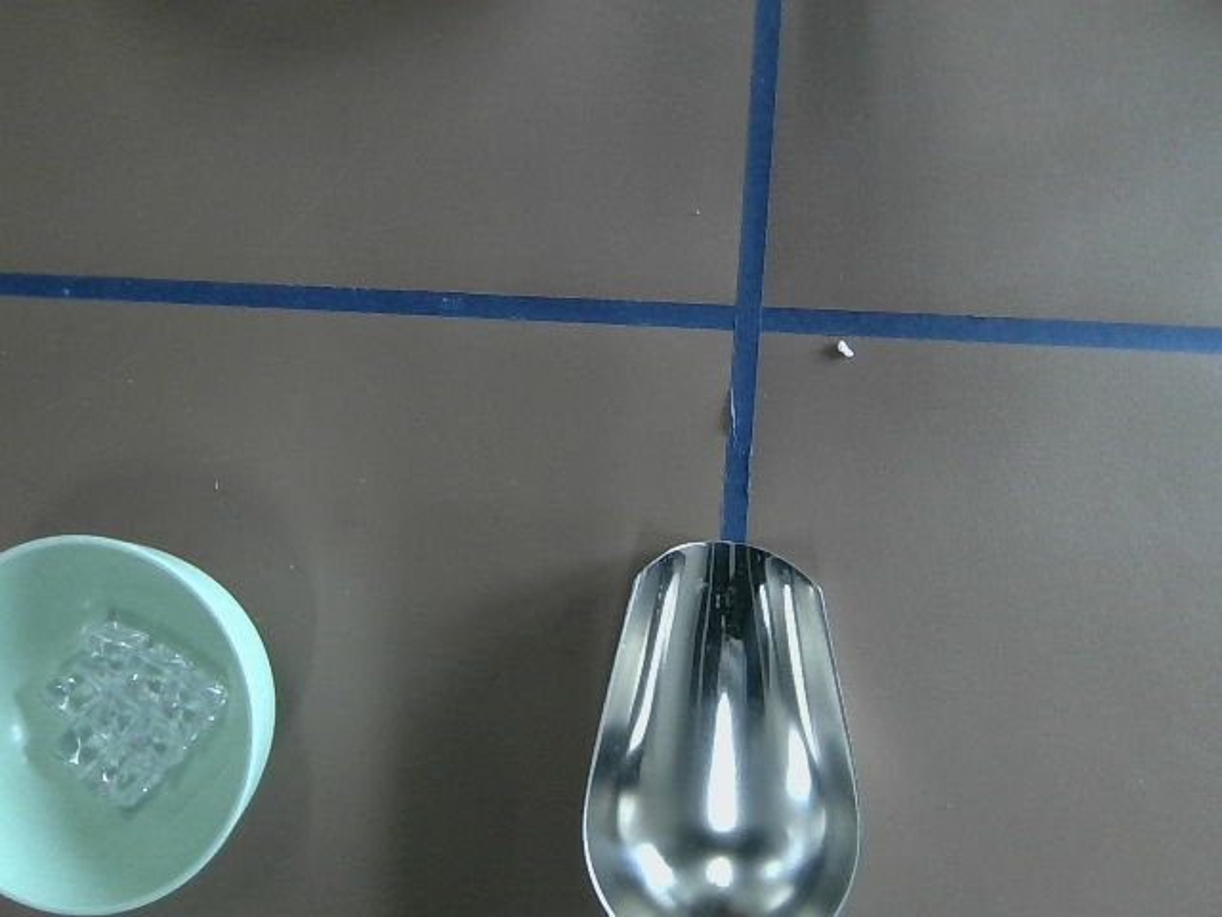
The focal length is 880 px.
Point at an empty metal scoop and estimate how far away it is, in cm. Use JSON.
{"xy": [722, 747], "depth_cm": 32.5}
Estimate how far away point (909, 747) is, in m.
0.35
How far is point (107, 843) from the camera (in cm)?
34.8
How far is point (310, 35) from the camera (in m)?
0.37
